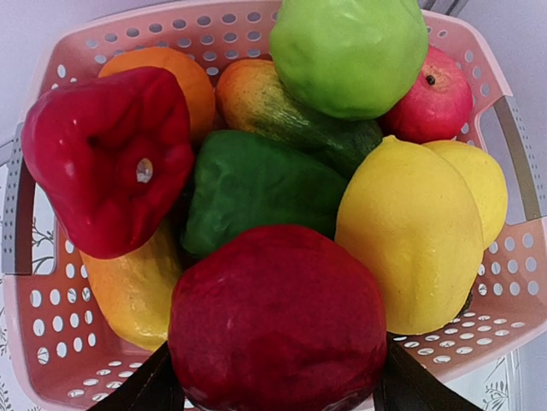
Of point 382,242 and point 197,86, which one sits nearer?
point 382,242

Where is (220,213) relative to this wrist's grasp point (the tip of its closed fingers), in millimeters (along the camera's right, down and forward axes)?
(-24, -48, 28)

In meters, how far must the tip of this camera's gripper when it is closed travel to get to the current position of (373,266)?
0.046

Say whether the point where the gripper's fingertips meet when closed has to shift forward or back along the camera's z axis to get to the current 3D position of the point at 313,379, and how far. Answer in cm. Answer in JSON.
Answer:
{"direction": "back", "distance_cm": 3.3}

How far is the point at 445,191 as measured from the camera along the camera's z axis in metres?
0.092

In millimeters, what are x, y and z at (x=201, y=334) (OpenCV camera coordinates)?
(-18, 32, 65)

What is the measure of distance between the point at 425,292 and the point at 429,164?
0.153ft

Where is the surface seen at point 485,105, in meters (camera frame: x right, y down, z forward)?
(0.142, -0.066, 0.153)

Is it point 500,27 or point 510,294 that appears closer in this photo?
point 510,294

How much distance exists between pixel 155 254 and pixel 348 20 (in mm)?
132

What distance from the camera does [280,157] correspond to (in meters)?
0.131

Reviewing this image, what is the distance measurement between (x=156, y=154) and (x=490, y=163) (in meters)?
0.167

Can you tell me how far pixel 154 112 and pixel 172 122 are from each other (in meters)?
0.011

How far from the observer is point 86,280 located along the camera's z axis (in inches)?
6.01

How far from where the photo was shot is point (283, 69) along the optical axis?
4.75 inches

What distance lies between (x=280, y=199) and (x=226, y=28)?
114mm

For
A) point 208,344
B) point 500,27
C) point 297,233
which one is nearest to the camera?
point 208,344

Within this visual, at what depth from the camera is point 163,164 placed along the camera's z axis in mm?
111

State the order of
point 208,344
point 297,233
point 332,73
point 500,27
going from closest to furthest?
point 208,344
point 297,233
point 332,73
point 500,27

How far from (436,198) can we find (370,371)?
0.201ft

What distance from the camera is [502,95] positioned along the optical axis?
13.8cm

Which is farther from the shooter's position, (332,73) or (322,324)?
(332,73)

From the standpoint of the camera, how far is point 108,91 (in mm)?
79

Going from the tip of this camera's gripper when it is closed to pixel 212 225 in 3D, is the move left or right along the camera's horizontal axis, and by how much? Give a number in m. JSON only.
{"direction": "left", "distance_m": 0.028}

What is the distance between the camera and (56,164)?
0.071 metres

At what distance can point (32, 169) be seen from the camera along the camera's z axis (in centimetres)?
7.3

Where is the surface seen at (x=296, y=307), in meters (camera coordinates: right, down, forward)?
(0.005, 0.024, 0.066)
